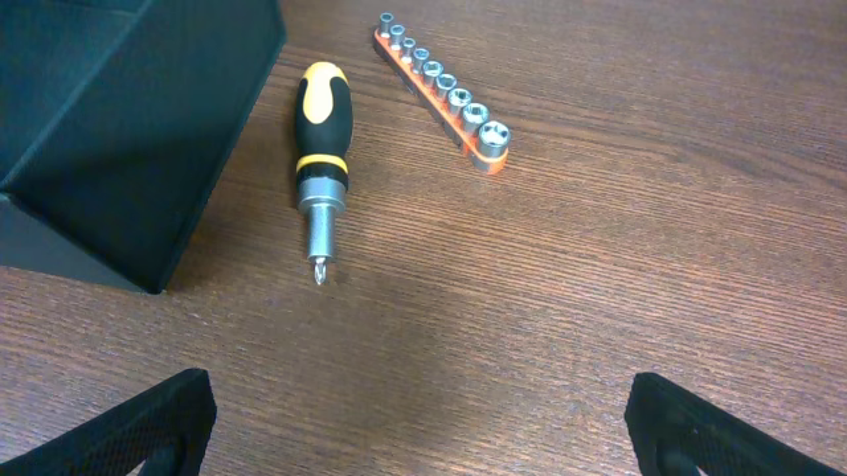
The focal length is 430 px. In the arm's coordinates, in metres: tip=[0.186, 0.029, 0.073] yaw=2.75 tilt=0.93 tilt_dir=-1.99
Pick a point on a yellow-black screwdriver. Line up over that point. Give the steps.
Yellow-black screwdriver: pixel (324, 105)
Going straight down, the gripper lands at: (412, 428)
Gap right in the picture ≈ -0.045 m
Gap up in the picture ≈ 0.140 m
Picture right, in the arm's axes = (cos(yaw), sin(yaw)) = (cos(2.75), sin(2.75)) = (-0.924, 0.382)
Picture up, in the arm's axes = (-sin(yaw), cos(yaw)) = (-0.382, -0.924)
Move = gap right × picture right + gap up × picture up = -0.045 × (-0.924, 0.382) + 0.140 × (-0.382, -0.924) = (-0.012, -0.147) m
Goal = tip + move = (0.186, 0.029) + (-0.012, -0.147) = (0.174, -0.118) m
Distance to move = √((-0.012)² + (-0.147)²) = 0.147 m
Lined up already (within 0.02 m)? 0.147 ≥ 0.02, so no
